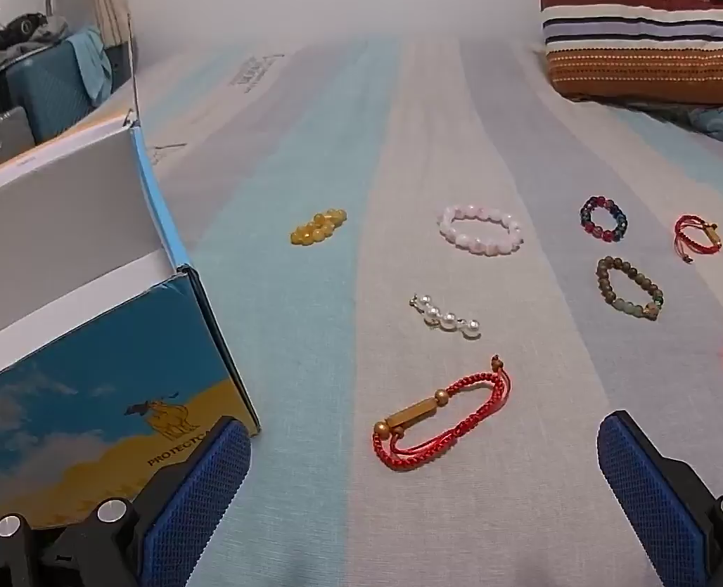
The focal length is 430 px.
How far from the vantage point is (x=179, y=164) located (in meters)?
0.564

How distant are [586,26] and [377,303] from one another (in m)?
0.832

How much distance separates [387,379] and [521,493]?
0.100 m

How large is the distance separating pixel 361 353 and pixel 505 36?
1.225m

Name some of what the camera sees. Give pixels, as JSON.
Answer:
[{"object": "red cord bracelet", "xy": [440, 424]}, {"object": "open box", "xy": [53, 396]}]

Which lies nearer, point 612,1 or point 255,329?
point 255,329

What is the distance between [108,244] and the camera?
1.108ft

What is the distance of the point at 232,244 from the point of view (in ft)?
1.212

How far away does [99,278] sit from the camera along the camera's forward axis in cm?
34.5

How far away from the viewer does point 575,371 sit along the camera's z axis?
237 millimetres

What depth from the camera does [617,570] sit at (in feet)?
0.471

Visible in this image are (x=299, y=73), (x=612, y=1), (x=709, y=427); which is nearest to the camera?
(x=709, y=427)

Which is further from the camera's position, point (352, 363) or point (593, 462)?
point (352, 363)

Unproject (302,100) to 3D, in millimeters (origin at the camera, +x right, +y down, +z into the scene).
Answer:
(-123, -373, 778)

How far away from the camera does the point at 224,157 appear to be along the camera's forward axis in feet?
1.847

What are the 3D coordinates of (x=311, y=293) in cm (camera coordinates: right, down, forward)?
(-3.6, 0.0, 31.0)

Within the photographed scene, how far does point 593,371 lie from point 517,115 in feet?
1.851

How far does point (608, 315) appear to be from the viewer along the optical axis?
26.9cm
